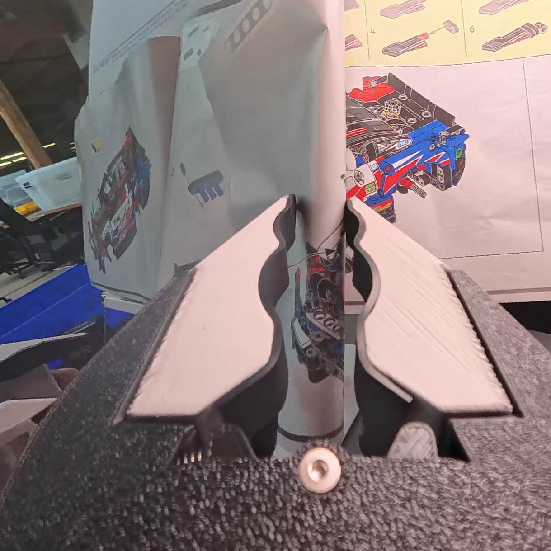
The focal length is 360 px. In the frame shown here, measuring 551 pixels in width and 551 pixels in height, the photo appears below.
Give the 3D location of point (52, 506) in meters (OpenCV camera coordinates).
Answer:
(-0.030, 0.032, 0.060)

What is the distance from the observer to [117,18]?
0.355 m

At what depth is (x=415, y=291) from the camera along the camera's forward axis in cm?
8.6

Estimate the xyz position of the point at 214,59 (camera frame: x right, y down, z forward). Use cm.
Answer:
(-2.9, -10.9, 17.7)

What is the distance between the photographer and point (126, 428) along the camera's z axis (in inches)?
2.67

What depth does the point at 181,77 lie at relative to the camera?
9.20 inches

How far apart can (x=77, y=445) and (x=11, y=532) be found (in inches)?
0.46

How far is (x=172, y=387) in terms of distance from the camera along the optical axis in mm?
73

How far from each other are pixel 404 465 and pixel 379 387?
0.058 ft

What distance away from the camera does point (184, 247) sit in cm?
24.4

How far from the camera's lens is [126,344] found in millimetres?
82

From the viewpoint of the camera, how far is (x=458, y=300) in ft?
0.270

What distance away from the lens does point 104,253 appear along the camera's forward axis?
0.380 m

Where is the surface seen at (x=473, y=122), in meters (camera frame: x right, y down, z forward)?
(0.111, -0.086, 0.182)
